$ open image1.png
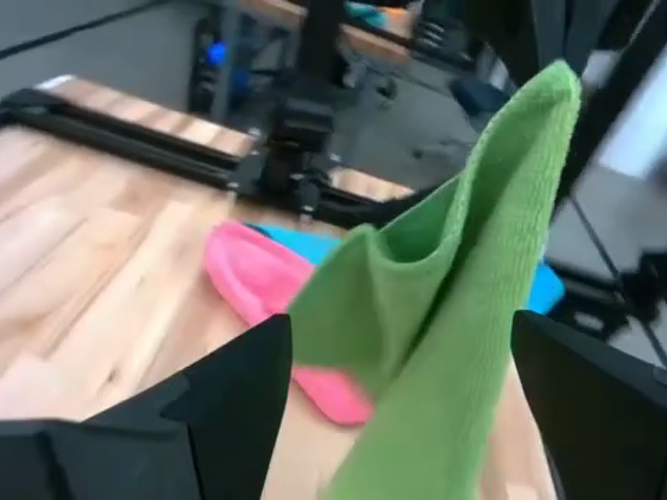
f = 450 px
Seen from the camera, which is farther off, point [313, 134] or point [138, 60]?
point [138, 60]
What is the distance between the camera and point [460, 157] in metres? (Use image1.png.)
3.00
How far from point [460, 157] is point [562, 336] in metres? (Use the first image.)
3.09
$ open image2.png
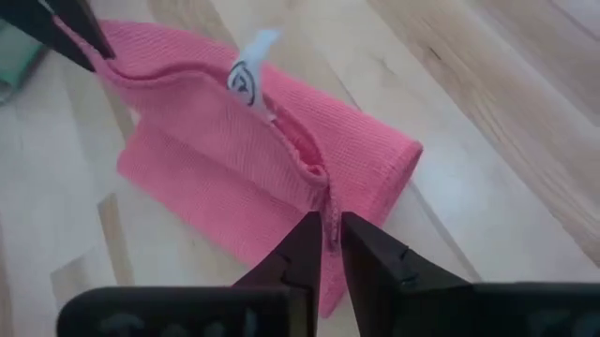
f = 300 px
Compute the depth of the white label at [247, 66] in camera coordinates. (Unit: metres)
0.11
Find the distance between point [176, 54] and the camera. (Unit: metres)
0.12
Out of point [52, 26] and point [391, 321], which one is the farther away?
point [52, 26]
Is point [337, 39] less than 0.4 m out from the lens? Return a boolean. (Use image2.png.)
true
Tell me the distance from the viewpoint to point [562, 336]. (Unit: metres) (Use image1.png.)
0.08
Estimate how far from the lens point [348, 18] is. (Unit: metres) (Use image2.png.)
0.19
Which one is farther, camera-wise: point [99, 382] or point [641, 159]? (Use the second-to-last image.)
point [641, 159]
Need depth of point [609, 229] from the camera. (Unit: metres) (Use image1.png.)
3.10
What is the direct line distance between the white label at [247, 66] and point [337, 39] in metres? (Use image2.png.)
0.10
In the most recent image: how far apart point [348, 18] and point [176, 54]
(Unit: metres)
0.12
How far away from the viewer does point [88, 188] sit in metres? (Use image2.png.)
0.20
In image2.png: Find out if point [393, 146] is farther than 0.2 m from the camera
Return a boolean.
false
